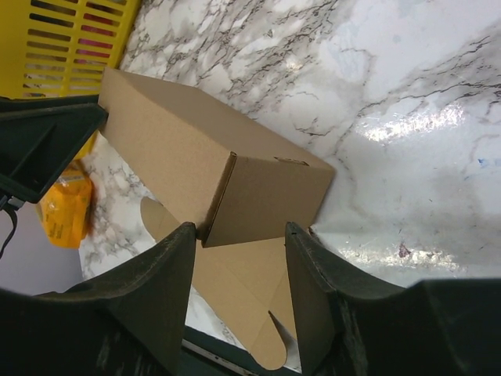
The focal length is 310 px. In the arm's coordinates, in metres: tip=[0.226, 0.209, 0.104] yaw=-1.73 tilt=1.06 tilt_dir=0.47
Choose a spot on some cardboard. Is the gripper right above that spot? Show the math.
Cardboard: at (225, 174)
Spot straight below the gripper: (338, 209)
Error right in the picture ≈ 0.000 m
Error up in the picture ≈ 0.027 m
Picture right, in the arm's axes = (cos(yaw), sin(yaw)) = (cos(-1.73), sin(-1.73)) = (-0.159, -0.987)
Picture up, in the arm's axes = (-sin(yaw), cos(yaw)) = (0.987, -0.159)
Move = error right × picture right + error up × picture up = 0.000 × (-0.159, -0.987) + 0.027 × (0.987, -0.159) = (0.027, -0.004) m
Target = tip + move = (0.226, 0.209) + (0.027, -0.004) = (0.253, 0.205) m
Distance to move = √(0.027² + (-0.004)²) = 0.027 m
Lined up (within 0.02 m)? 0.027 ≥ 0.02, so no
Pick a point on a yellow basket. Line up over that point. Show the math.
Yellow basket: at (58, 43)
Spot straight below the gripper: (338, 209)
Error right in the picture ≈ -0.304 m
Error up in the picture ≈ 0.170 m
Picture right, in the arm's axes = (cos(yaw), sin(yaw)) = (cos(-1.73), sin(-1.73)) = (-0.159, -0.987)
Picture up, in the arm's axes = (-sin(yaw), cos(yaw)) = (0.987, -0.159)
Move = error right × picture right + error up × picture up = -0.304 × (-0.159, -0.987) + 0.170 × (0.987, -0.159) = (0.216, 0.273) m
Target = tip + move = (0.226, 0.209) + (0.216, 0.273) = (0.442, 0.482) m
Distance to move = √(0.216² + 0.273²) = 0.348 m
Lined up before the move (within 0.02 m)? 0.348 ≥ 0.02, so no
